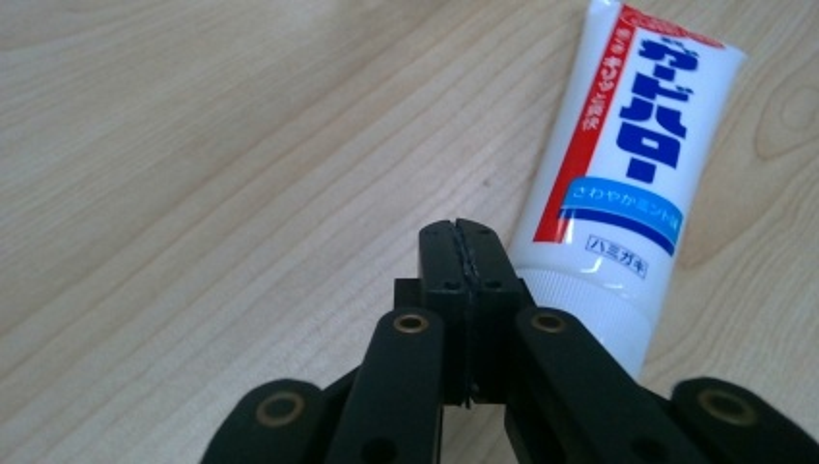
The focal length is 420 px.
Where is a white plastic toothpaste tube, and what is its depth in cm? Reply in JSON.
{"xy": [595, 240], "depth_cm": 11.9}
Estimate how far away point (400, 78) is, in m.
0.160
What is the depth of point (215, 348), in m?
0.124
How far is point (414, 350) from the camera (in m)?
0.065
